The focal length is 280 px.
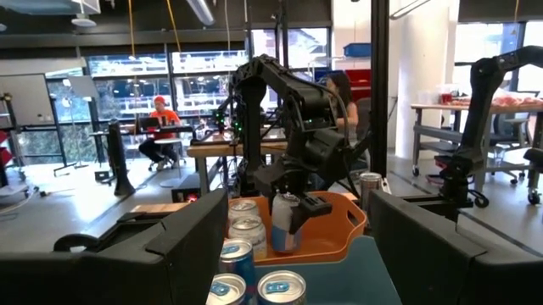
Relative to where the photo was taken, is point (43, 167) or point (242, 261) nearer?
point (242, 261)

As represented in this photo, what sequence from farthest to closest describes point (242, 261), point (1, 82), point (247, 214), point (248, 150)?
point (1, 82) → point (248, 150) → point (247, 214) → point (242, 261)

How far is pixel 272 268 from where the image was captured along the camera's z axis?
0.443 m

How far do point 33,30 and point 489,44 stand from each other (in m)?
7.058

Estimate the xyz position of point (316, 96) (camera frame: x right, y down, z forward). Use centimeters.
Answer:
(7.2, -10.2, 47.5)

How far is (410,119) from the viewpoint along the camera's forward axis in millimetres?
4163

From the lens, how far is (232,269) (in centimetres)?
36.2

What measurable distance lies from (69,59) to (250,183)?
16.166 ft

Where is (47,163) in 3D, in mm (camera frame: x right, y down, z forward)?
(-3676, 126, 4416)

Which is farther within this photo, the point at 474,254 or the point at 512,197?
the point at 512,197

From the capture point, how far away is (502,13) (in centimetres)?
435.8

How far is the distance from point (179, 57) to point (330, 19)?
2.664 m

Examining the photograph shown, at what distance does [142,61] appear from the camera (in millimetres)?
4321

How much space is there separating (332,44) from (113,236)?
4.874 m

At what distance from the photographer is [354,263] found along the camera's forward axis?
43.7 centimetres

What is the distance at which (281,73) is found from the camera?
557 mm

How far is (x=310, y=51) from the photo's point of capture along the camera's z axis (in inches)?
191.28

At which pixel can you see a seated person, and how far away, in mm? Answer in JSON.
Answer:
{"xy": [165, 115], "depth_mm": 3979}
